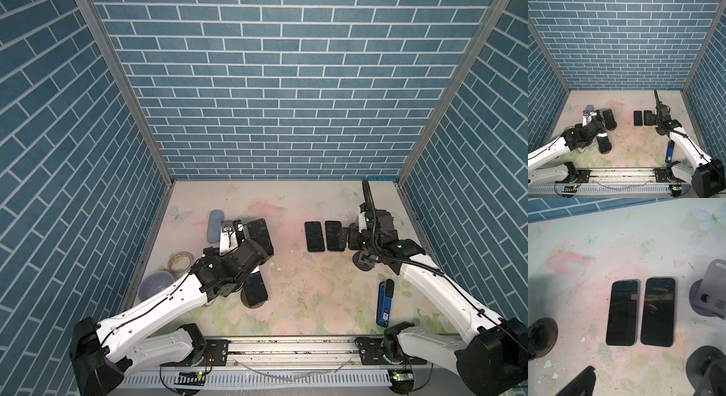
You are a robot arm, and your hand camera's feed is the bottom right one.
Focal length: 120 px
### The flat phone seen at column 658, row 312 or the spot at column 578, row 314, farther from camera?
spot at column 578, row 314

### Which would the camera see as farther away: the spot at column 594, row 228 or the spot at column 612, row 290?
spot at column 594, row 228

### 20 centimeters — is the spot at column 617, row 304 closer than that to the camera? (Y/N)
N

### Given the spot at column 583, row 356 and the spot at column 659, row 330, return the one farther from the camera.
spot at column 583, row 356

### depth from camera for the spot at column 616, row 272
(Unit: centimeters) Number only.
34

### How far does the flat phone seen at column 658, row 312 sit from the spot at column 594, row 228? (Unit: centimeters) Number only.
35

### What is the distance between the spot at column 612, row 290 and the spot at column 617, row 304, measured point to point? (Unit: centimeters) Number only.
4

